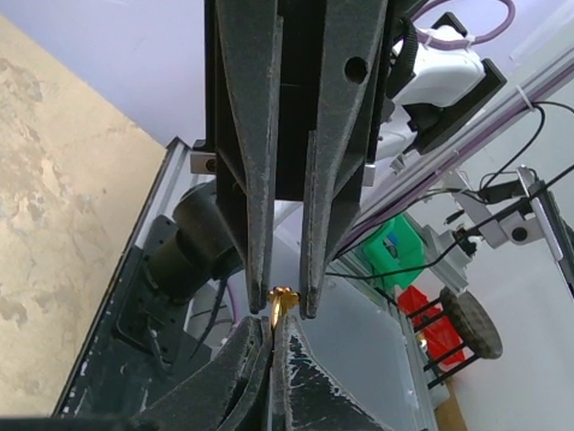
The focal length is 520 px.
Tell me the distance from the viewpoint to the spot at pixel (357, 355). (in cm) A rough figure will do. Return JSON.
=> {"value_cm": 79}
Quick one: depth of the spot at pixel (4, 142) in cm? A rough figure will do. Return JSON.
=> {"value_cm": 54}
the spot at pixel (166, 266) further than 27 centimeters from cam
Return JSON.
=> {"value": true}
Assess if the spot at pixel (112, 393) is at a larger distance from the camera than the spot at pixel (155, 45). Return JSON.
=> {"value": false}
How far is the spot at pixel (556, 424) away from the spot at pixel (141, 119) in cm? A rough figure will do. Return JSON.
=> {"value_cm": 233}
